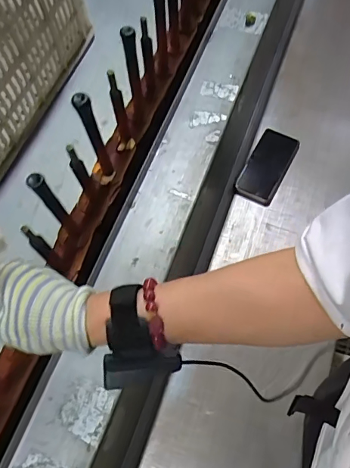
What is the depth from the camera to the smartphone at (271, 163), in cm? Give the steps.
Opposite edges: (283, 134), (249, 200)
True size parallel to the image plane ≈ 15.0 cm
Apparent size = √((283 − 249)² + (200 − 134)²) = 74 px
Focal length ≈ 440 px
Depth = focal length × true size / apparent size = 440 × 15.0 / 74 = 89.2 cm
